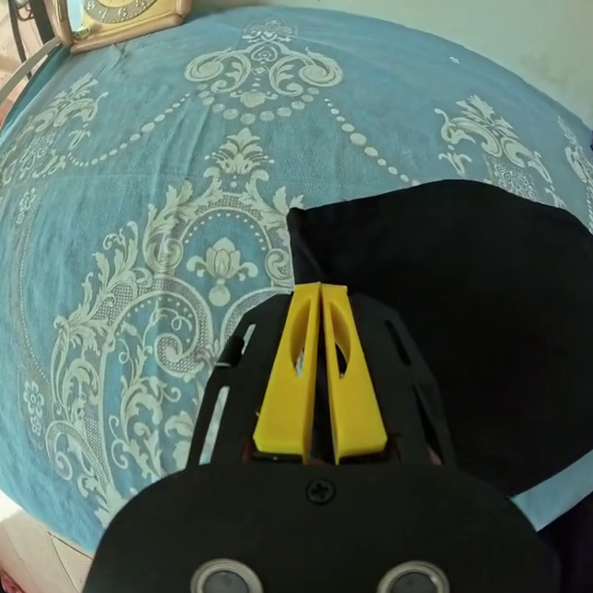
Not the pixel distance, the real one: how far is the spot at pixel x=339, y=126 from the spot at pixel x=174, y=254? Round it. approximately 34 centimeters
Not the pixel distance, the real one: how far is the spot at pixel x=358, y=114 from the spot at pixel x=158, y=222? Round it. approximately 39 centimeters
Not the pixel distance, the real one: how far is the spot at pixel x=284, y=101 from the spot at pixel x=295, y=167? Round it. approximately 17 centimeters
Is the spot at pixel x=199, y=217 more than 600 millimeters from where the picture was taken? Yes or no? no
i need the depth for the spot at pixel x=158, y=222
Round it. approximately 33 centimeters
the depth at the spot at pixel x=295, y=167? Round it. approximately 36 centimeters
